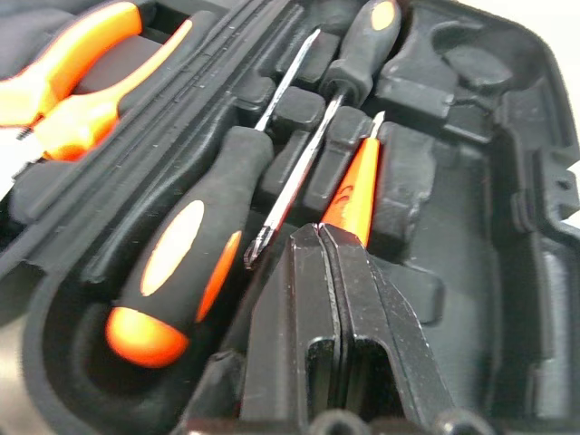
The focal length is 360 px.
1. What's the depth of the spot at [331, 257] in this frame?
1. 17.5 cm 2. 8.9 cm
2.
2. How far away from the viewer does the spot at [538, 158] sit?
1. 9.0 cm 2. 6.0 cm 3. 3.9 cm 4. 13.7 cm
4.
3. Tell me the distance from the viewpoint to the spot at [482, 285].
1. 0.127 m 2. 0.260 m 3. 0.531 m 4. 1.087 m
1.
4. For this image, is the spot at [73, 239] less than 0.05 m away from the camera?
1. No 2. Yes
1.
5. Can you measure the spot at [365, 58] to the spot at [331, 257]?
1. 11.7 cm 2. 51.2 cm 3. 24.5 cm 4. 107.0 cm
1.
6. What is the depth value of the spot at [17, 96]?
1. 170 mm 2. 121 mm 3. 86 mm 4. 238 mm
2.
